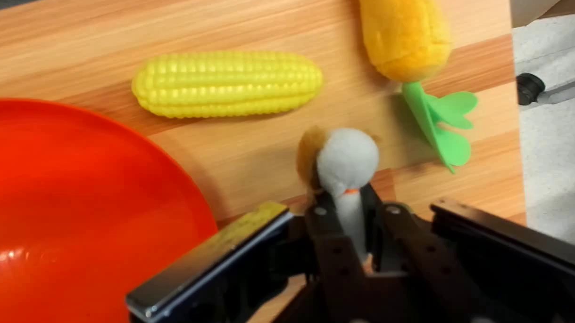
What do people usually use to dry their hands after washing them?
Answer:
A towel
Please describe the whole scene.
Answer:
A black gripper is over a wooden surface, with a small grey and brown plush item at its jaws. A yellow toy corn cob and a soft yellow-orange item lie on the surface, next to a bright green piece with rounded lobes. Part of a round red-orange dish shows on the left.
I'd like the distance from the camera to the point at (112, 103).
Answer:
0.187 metres
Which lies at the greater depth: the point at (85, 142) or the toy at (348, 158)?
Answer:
The point at (85, 142)
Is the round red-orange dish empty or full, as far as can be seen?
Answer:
It looks empty
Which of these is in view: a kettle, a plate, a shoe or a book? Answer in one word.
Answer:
Plate
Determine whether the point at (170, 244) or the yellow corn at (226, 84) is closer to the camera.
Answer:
The yellow corn at (226, 84)
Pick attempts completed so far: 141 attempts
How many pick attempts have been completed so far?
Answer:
141 attempts
